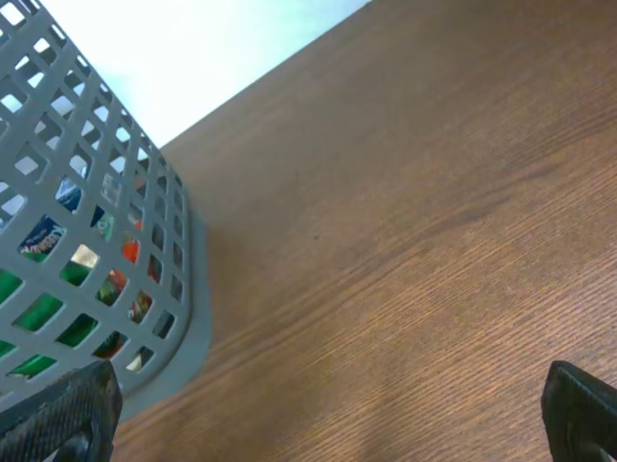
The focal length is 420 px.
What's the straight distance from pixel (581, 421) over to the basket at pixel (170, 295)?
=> About 10.0 inches
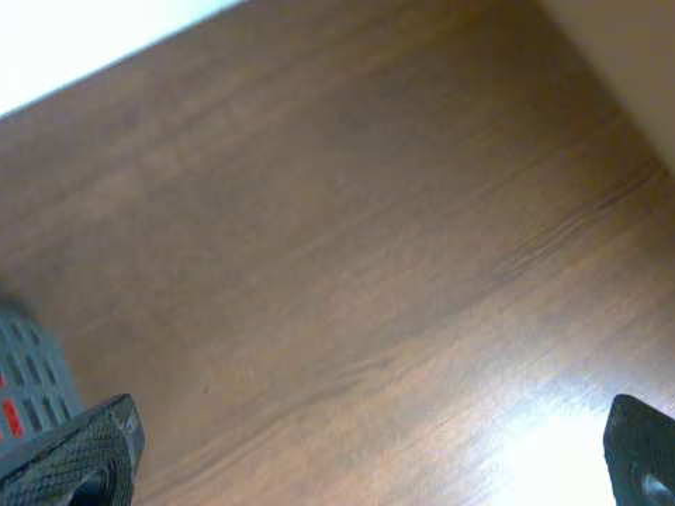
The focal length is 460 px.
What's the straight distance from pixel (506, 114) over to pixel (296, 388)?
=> About 14.3 inches
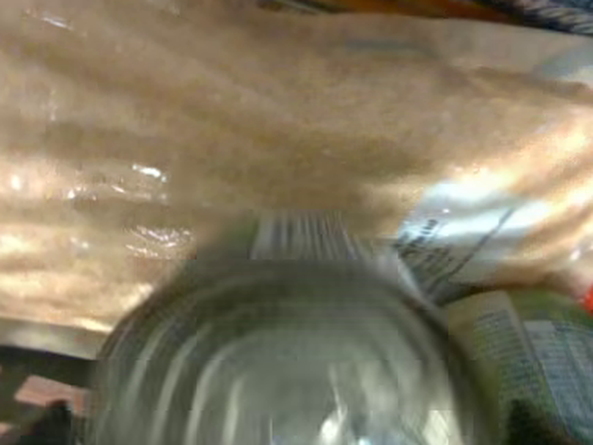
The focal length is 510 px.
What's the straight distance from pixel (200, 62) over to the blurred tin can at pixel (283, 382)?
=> About 3.3 inches
